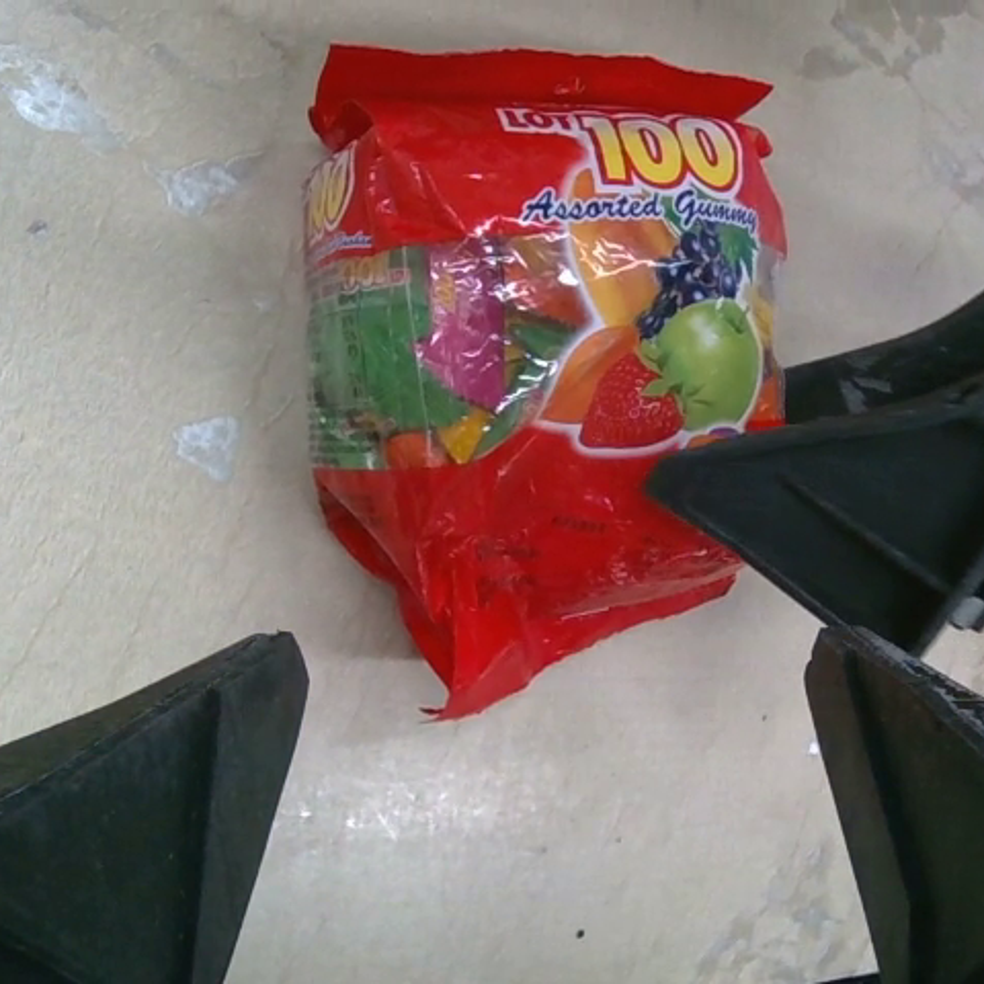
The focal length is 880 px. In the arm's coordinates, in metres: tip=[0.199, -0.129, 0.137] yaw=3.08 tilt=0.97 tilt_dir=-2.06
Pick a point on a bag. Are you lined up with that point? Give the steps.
Bag: at (546, 230)
Going straight down, the gripper lands at: (346, 591)
Gap right in the image ≈ 0.022 m
Gap up in the image ≈ 0.087 m
Image right, in the arm's axes = (cos(yaw), sin(yaw)) = (cos(3.08), sin(3.08)) = (-0.998, 0.062)
Image up, in the arm's axes = (-sin(yaw), cos(yaw)) = (-0.062, -0.998)
Move = gap right × image right + gap up × image up = 0.022 × (-0.998, 0.062) + 0.087 × (-0.062, -0.998) = (-0.027, -0.085) m
Goal = tip + move = (0.199, -0.129) + (-0.027, -0.085) = (0.172, -0.214) m
Length of the move = √((-0.027)² + (-0.085)²) = 0.089 m
Lined up (within 0.02 m)? 0.089 ≥ 0.02, so no
